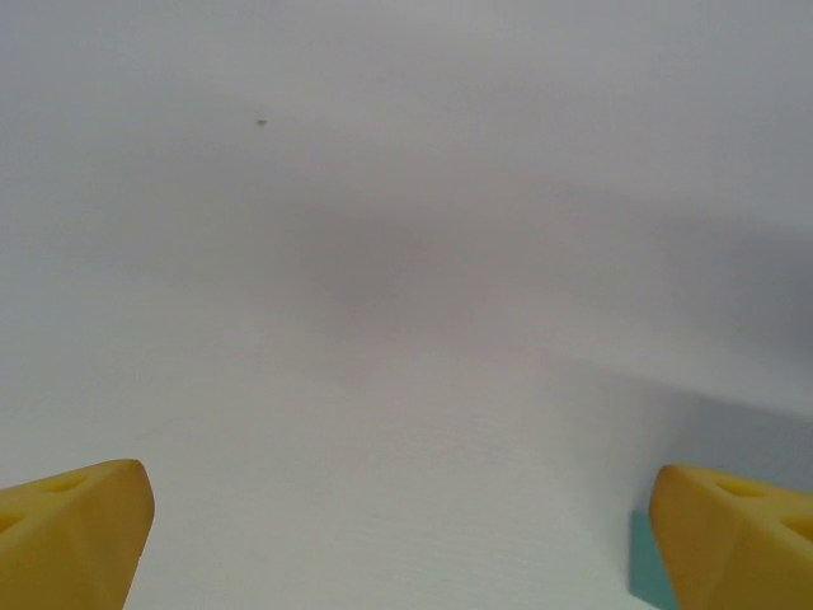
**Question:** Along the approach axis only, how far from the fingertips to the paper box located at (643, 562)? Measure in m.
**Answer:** 0.104

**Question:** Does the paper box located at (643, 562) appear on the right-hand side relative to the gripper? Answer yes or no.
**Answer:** yes

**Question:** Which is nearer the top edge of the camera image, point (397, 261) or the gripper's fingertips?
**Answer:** point (397, 261)

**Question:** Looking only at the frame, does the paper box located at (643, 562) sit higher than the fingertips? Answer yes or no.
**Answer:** no

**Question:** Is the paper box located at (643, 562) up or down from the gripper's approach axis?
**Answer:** down

